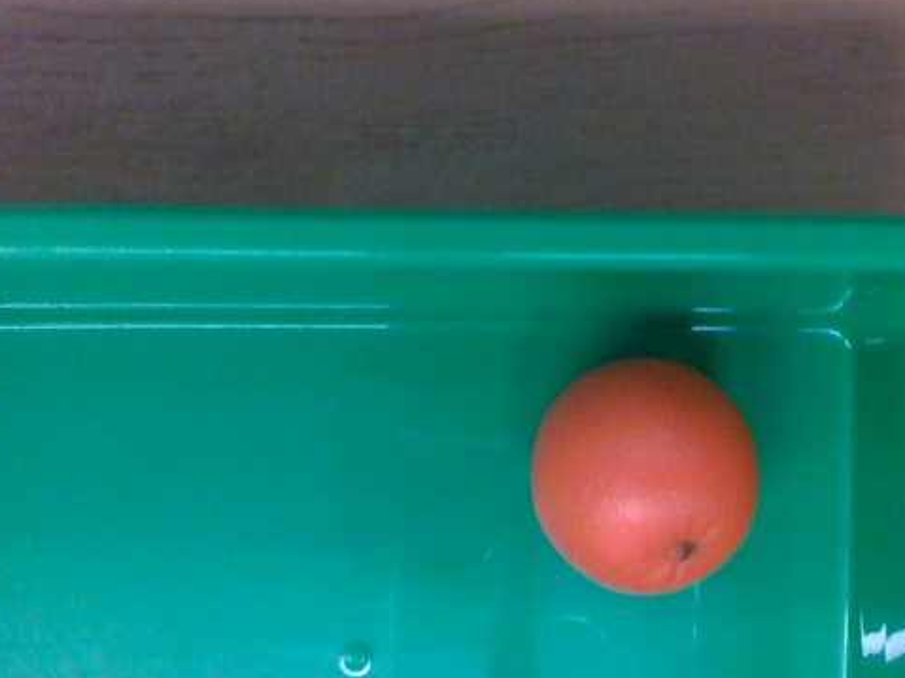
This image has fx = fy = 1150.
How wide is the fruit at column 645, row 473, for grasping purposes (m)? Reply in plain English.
The span of the fruit at column 645, row 473 from edge to edge is 0.068 m.
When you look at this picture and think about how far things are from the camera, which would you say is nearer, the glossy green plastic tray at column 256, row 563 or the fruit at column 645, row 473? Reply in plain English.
Checking the glossy green plastic tray at column 256, row 563 against the fruit at column 645, row 473, the one with less depth is the fruit.
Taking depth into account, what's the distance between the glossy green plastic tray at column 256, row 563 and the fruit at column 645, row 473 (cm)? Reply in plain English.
The segment joining the glossy green plastic tray at column 256, row 563 and the fruit at column 645, row 473 has a length of 14.5 cm.
